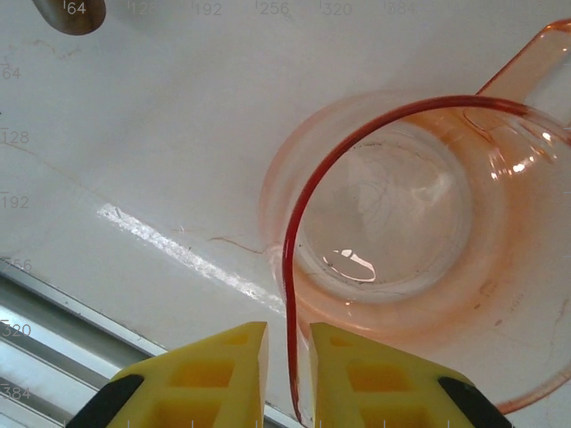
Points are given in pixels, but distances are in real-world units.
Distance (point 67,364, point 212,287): 3.5 inches.
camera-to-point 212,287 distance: 6.7 inches.
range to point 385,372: 2.8 inches.
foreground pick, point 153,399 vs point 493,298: Point 153,399.
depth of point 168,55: 6.2 inches.
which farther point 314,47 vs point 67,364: Point 67,364.
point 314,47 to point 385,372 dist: 5.3 inches.
